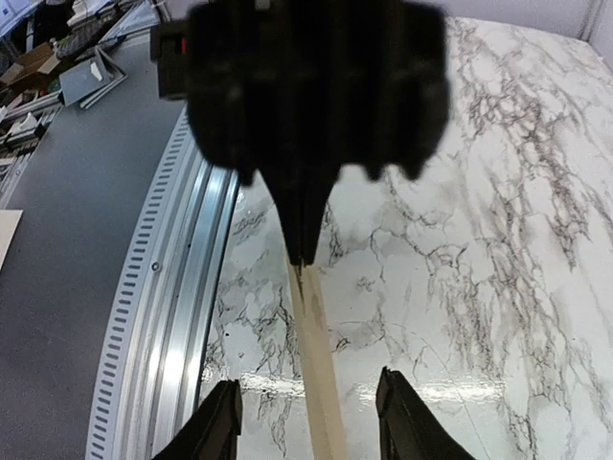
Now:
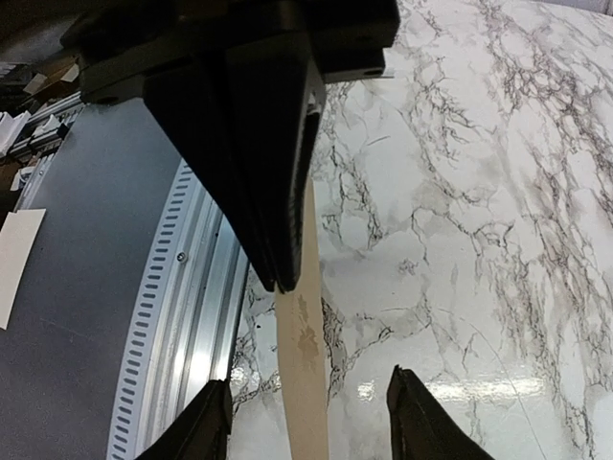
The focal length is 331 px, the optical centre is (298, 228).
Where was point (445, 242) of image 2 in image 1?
[401, 262]
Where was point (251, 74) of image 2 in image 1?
moved
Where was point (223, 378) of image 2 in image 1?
[194, 381]
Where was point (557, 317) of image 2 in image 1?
[504, 334]
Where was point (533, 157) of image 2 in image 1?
[491, 183]
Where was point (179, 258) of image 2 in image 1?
[154, 267]
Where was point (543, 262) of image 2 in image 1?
[493, 282]
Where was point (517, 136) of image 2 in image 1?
[477, 162]
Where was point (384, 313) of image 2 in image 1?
[342, 326]
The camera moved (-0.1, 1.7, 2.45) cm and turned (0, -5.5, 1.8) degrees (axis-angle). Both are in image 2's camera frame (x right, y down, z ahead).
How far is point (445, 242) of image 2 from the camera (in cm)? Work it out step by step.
Match in image 1: (401, 262)
Lens distortion: too large to triangulate
Depth ≈ 27.6 cm
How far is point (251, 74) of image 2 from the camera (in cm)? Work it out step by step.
Match in image 1: it moved, so can't triangulate
Depth ≈ 7.4 cm
